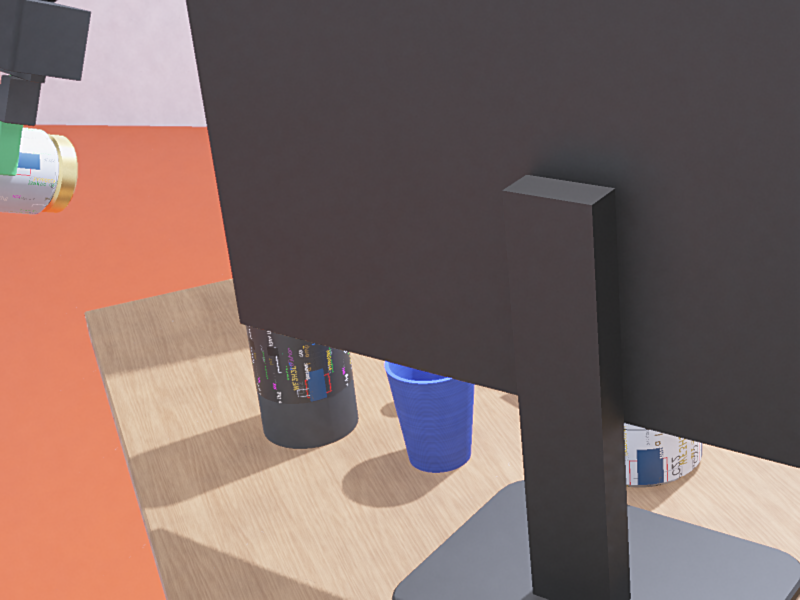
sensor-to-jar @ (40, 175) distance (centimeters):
101.2
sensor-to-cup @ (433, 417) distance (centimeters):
100.6
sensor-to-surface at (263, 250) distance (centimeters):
93.8
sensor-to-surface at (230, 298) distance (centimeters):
134.5
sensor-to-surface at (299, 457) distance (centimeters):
107.3
